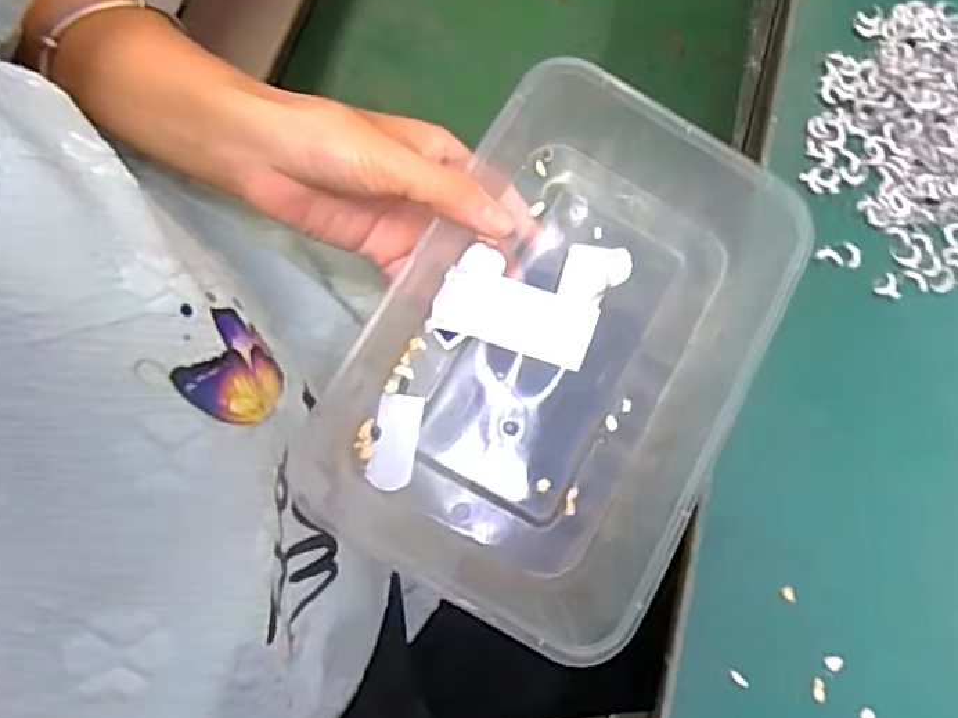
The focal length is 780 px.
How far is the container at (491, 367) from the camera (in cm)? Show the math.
Edges: (709, 133), (429, 592)
Physical size ≈ 23.7 cm
Size in the image = √((709 − 429)² + (592 − 133)²) = 538 px
Depth = focal length × physical size ÷ size in the image = 780 × 23.7 ÷ 538 = 34.4 cm
